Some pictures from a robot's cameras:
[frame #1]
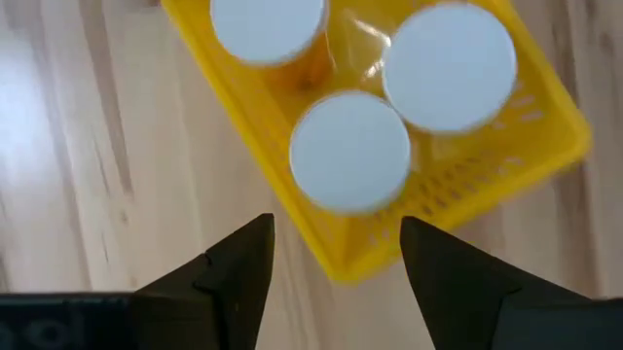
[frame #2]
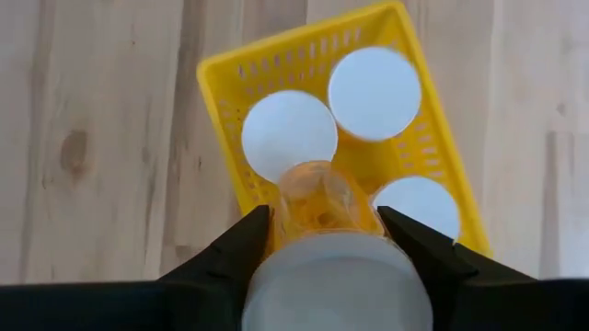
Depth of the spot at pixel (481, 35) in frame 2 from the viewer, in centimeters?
21.4 centimetres
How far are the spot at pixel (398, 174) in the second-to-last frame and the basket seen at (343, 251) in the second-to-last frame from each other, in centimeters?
4.4 centimetres
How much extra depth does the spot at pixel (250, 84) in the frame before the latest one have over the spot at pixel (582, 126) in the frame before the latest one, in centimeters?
4.4 centimetres
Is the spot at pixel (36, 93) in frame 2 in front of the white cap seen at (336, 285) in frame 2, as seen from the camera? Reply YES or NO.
NO
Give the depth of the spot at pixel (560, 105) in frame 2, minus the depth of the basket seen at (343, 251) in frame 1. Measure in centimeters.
7.7 centimetres
